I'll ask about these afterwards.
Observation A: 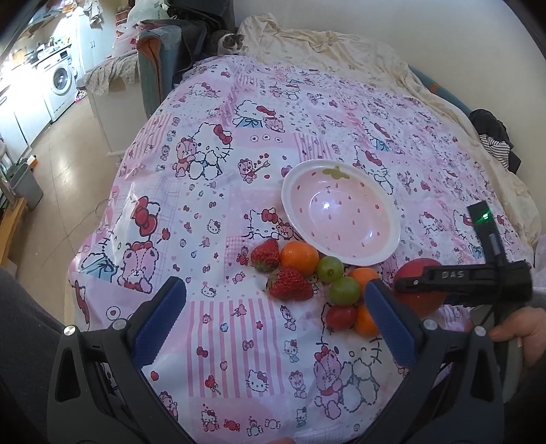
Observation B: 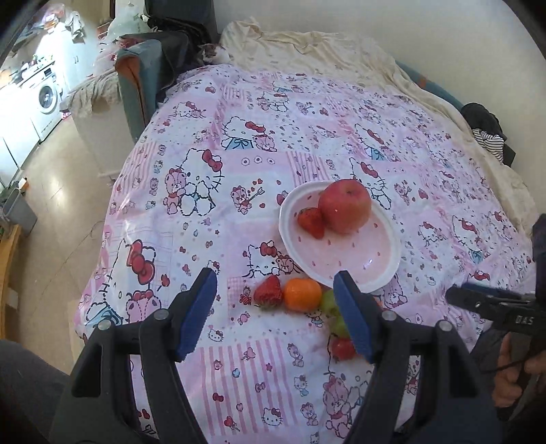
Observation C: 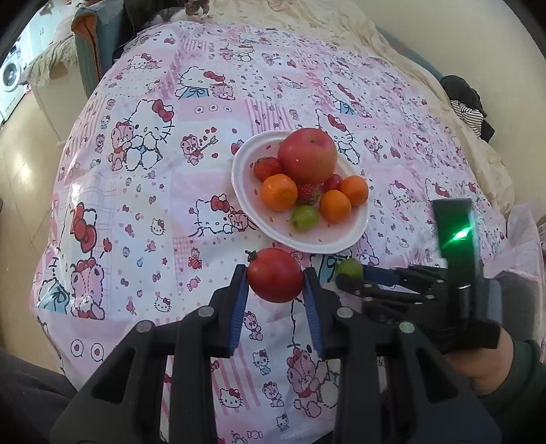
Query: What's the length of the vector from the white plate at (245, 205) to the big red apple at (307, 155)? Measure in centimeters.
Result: The distance separating the white plate at (245, 205) and the big red apple at (307, 155) is roughly 9.6 cm.
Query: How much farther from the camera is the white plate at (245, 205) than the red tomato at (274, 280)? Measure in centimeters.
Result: Measured from the camera, the white plate at (245, 205) sits behind the red tomato at (274, 280) by 12.2 cm.
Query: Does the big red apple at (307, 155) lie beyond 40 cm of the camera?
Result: no
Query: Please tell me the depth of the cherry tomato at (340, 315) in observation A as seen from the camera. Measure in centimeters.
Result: Relative to the camera, the cherry tomato at (340, 315) in observation A sits at a depth of 19.8 cm.
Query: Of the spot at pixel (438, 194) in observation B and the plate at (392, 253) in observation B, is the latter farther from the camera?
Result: no
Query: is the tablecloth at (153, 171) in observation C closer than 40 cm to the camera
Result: yes
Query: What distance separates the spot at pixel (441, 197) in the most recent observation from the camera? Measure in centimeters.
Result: The spot at pixel (441, 197) in the most recent observation appears at a camera distance of 37.0 cm.
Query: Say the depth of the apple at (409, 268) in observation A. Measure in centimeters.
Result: The camera sees the apple at (409, 268) in observation A at a depth of 22.3 cm.
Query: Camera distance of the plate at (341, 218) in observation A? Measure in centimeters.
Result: The z-distance from the camera to the plate at (341, 218) in observation A is 31.7 cm.
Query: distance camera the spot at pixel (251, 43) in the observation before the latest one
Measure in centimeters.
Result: In camera coordinates, the spot at pixel (251, 43) in the observation before the latest one has a depth of 96.4 cm.
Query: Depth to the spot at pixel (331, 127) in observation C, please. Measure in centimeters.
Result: The camera sees the spot at pixel (331, 127) in observation C at a depth of 36.8 cm.
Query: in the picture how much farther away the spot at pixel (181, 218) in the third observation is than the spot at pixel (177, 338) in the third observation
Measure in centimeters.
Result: From the viewpoint, the spot at pixel (181, 218) in the third observation is farther than the spot at pixel (177, 338) in the third observation by approximately 14.9 cm.
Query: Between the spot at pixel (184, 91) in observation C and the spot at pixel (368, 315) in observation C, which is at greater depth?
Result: In terms of distance to the camera, between the spot at pixel (184, 91) in observation C and the spot at pixel (368, 315) in observation C the larger belongs to the spot at pixel (184, 91) in observation C.
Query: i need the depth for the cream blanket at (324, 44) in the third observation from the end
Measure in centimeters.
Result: Looking through the camera, the cream blanket at (324, 44) in the third observation from the end is about 102.4 cm away.
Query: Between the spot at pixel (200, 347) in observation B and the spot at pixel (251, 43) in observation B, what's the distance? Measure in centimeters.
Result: The 3D distance between the spot at pixel (200, 347) in observation B and the spot at pixel (251, 43) in observation B comes to 145.1 cm.
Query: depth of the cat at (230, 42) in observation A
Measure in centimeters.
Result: The distance from the camera to the cat at (230, 42) in observation A is 72.3 cm.
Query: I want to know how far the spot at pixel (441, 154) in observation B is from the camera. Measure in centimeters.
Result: The distance between the camera and the spot at pixel (441, 154) in observation B comes out to 54.7 cm.
